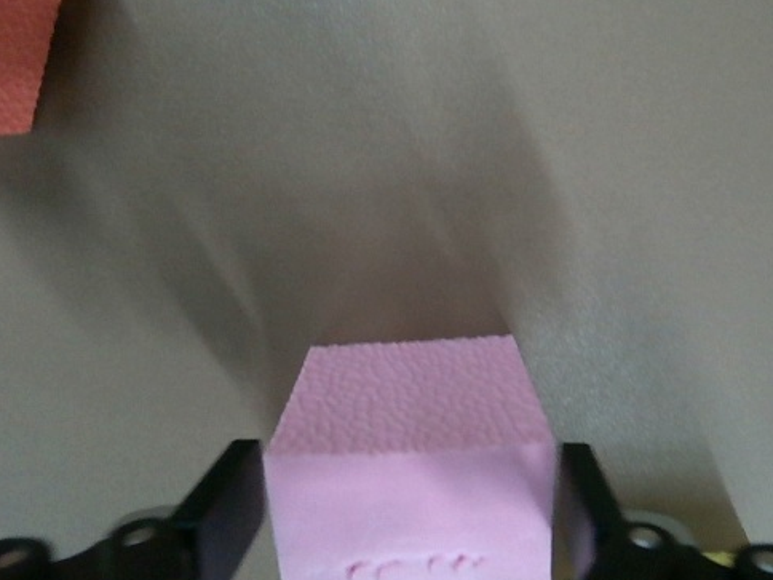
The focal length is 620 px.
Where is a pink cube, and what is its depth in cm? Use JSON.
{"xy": [409, 460], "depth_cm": 12.8}
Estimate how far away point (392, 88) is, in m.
0.168
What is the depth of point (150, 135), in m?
0.168
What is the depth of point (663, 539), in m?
0.108
